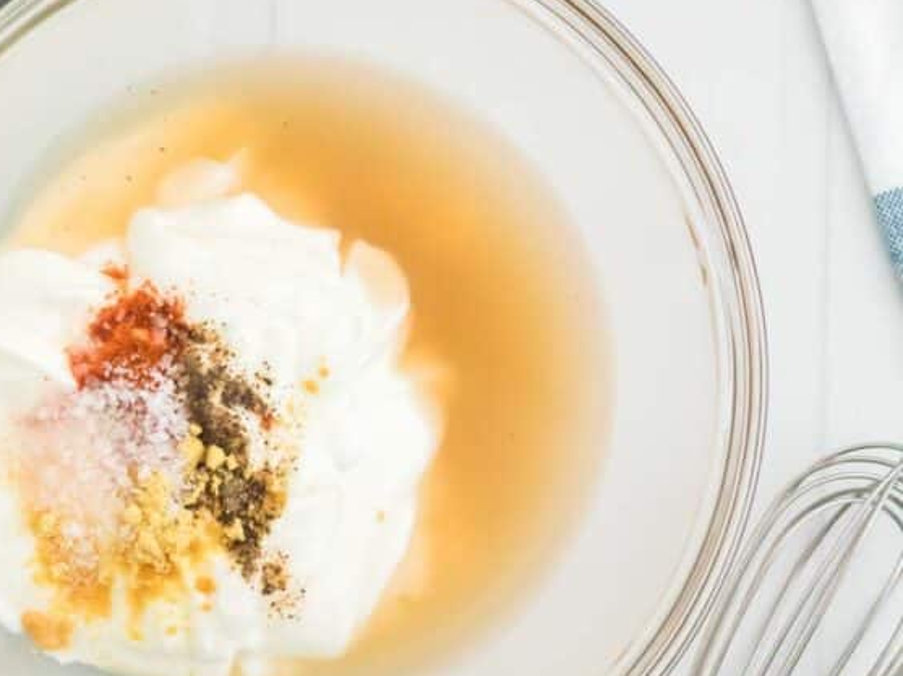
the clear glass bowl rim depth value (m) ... 0.64
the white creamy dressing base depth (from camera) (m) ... 0.61
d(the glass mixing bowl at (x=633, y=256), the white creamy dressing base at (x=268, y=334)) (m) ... 0.09
